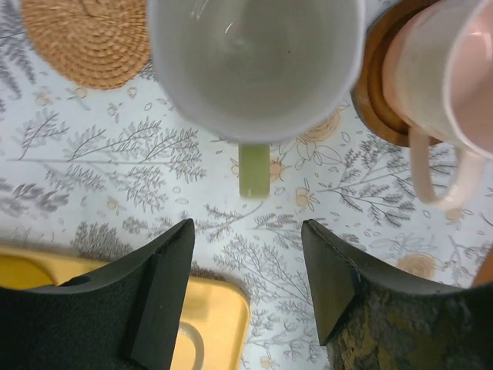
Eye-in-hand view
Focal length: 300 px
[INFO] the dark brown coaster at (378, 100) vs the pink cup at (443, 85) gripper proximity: the pink cup
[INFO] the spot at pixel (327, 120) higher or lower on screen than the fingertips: higher
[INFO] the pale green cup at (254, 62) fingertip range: 12.6 centimetres
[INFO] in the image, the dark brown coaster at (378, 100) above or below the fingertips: above
